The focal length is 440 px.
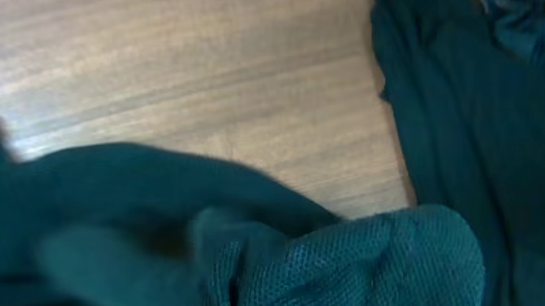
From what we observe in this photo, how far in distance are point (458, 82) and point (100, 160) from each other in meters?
0.37

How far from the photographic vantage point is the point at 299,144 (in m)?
0.46

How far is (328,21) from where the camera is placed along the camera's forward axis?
49.0cm

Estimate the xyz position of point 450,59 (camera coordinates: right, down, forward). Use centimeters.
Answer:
(17.8, -9.4, 46.2)

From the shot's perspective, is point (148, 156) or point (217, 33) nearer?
point (148, 156)

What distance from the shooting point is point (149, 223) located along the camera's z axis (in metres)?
0.42

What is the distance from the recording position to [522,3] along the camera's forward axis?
48.8 cm

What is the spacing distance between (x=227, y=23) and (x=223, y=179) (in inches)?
6.75

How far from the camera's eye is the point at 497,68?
46.7 cm

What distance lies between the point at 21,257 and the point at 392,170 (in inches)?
14.68

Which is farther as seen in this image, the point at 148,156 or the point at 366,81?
the point at 366,81

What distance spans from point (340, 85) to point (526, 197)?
212mm

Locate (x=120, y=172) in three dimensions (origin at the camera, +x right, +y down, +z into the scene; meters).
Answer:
(-0.151, 0.020, 0.431)

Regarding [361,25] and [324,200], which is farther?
[361,25]

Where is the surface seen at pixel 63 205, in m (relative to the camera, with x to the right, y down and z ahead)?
(-0.203, 0.051, 0.414)

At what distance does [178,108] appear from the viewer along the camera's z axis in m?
0.46

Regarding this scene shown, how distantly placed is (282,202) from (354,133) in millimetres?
106

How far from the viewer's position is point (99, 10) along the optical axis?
18.62 inches

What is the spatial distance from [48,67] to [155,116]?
0.13 meters

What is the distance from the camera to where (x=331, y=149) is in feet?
1.53

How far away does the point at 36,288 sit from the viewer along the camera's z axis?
0.39m
